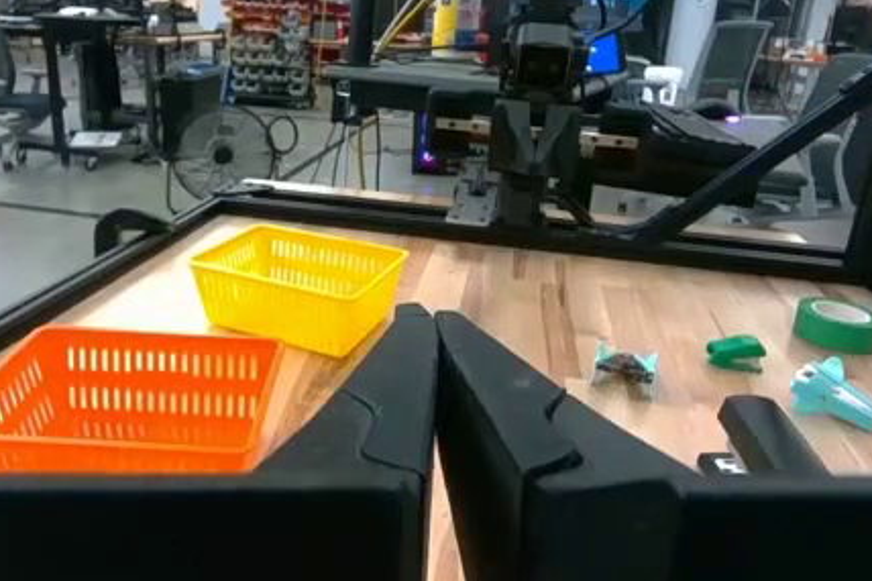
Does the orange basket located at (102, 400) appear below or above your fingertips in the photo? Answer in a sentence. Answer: In the photo, the orange basket located at (102, 400) is below the fingertips.
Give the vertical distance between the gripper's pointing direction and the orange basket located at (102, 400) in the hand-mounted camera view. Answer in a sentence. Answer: Aligning the fingers with the orange basket located at (102, 400), as seen in the wrist camera, takes a vertical move of 0.193 m down.
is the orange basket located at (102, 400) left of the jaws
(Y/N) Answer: Y.
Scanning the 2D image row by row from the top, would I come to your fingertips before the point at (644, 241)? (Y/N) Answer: N.
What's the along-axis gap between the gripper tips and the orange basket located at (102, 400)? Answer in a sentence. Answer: Measured along the approach axis, the fingertips are short of the orange basket located at (102, 400) by 0.256 m.
